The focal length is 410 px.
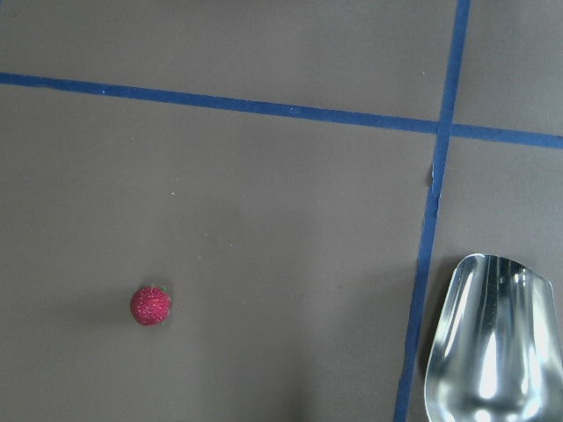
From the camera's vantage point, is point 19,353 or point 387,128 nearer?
point 387,128

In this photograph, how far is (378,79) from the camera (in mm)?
325

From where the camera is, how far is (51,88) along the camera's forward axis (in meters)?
0.356

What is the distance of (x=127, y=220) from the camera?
13.82 inches

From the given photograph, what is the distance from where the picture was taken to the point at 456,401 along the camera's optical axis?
30.6 cm

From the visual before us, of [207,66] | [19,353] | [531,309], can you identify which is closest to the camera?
[531,309]

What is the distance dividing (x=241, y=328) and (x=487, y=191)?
8.95 inches

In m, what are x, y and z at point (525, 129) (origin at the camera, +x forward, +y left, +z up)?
(0.313, -0.187, 0.062)

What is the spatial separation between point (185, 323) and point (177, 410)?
0.251 feet

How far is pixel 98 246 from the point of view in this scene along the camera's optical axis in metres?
0.355

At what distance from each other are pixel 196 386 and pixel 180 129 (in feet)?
0.720

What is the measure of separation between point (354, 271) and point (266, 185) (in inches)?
3.99

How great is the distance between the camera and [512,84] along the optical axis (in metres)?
0.314

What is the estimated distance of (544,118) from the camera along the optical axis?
0.312 metres

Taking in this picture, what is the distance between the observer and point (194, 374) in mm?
348

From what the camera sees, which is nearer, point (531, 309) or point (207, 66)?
point (531, 309)

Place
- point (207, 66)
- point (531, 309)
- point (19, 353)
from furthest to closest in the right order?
point (19, 353) > point (207, 66) > point (531, 309)

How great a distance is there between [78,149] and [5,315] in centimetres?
16.5

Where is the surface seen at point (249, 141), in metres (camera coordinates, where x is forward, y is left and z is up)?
(0.338, 0.028, 0.057)

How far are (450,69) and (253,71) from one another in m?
0.156

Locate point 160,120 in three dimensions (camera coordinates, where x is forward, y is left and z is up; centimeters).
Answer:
(34.6, 10.4, 7.6)

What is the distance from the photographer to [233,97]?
33.8cm
